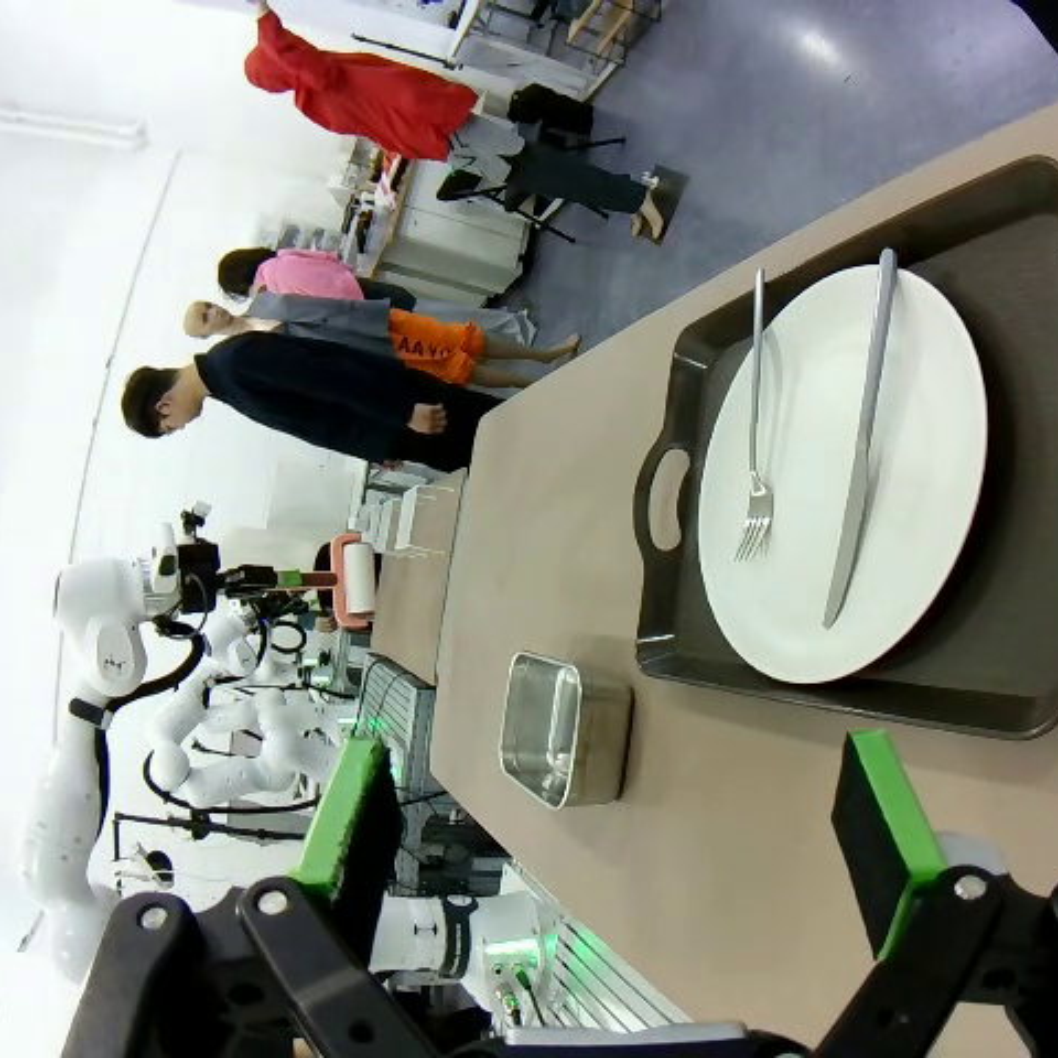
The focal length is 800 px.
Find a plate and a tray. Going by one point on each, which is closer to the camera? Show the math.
Plate: at (895, 505), depth ≈ 42.6 cm
Tray: at (1030, 439), depth ≈ 36.0 cm
Depths: 36.0 < 42.6
Closer: tray
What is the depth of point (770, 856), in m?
0.484
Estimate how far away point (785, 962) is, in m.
0.447
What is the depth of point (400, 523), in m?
2.375
